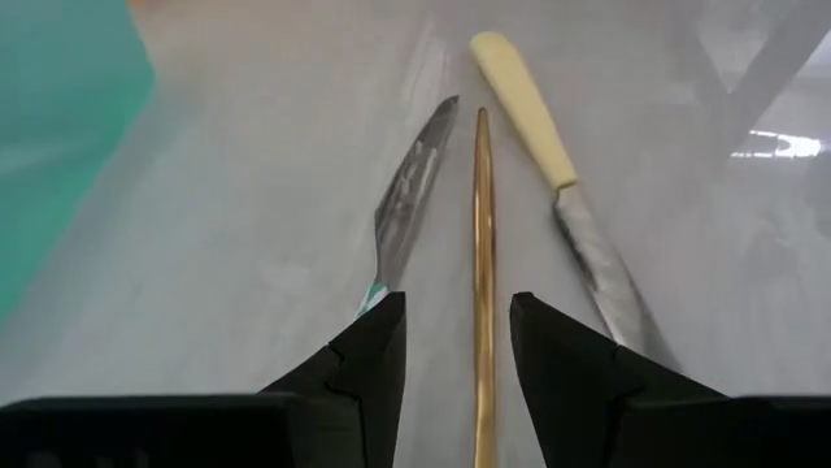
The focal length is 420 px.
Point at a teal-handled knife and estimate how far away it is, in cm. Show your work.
Position in the image: (413, 195)
Endpoints: (383, 198), (421, 211)
Size in the image = √((421 - 383)² + (211 - 198)²) = 40 px
Physical size ≈ 1.7 cm
Distance from the camera = focal length × physical size / size in the image = 420 × 1.7 / 40 = 17.9 cm
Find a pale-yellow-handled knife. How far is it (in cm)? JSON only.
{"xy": [523, 107], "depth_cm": 19.2}
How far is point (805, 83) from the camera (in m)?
0.21
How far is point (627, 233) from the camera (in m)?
0.16
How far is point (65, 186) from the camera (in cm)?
17.0
